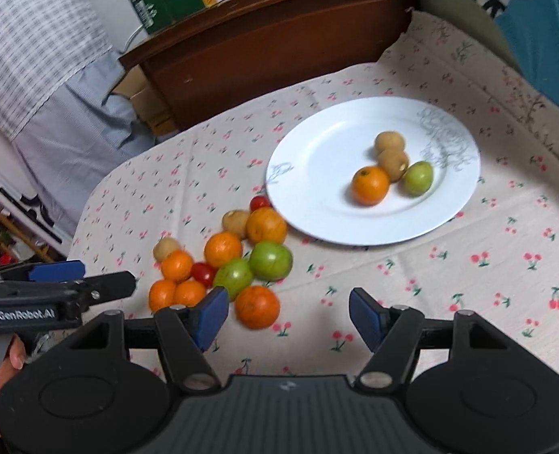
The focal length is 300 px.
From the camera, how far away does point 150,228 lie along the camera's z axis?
1.104 feet

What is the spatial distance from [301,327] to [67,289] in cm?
15.5

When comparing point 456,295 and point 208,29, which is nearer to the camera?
point 456,295

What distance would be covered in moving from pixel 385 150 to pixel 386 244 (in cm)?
8.8

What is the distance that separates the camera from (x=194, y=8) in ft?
1.108

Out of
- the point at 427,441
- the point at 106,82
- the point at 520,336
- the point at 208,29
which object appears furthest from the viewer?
the point at 106,82

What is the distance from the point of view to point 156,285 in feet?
0.787

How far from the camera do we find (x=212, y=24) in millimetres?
356

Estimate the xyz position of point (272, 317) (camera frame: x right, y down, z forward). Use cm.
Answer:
(-0.5, 6.2, 20.0)

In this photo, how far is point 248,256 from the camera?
0.849ft

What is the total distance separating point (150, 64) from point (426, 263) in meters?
0.489

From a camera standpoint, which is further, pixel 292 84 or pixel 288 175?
pixel 292 84

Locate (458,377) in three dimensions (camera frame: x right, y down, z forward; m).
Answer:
(0.039, 0.033, 0.051)

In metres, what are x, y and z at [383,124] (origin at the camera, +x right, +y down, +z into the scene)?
(0.112, -0.111, 0.300)

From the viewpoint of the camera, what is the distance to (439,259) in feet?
0.632

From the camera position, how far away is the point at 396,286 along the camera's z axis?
193 mm

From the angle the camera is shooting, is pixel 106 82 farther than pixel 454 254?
Yes

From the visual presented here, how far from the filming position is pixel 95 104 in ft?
1.787

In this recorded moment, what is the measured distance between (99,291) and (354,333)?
0.558 ft

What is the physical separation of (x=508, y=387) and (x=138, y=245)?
1.162 ft

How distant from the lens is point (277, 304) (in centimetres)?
20.3

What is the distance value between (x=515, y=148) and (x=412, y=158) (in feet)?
0.351

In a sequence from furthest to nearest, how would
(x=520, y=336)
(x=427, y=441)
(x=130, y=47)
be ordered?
(x=130, y=47) > (x=520, y=336) > (x=427, y=441)
